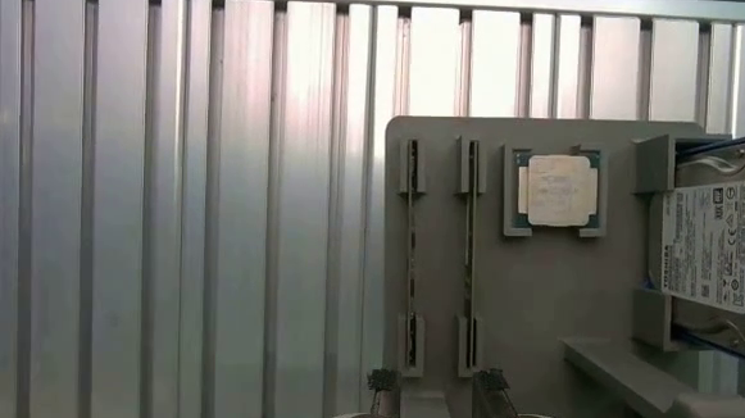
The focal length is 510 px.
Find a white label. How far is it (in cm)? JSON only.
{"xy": [705, 234], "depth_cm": 26.0}
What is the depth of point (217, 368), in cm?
33.0
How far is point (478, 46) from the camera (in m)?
0.33
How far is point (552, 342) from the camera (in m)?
0.33
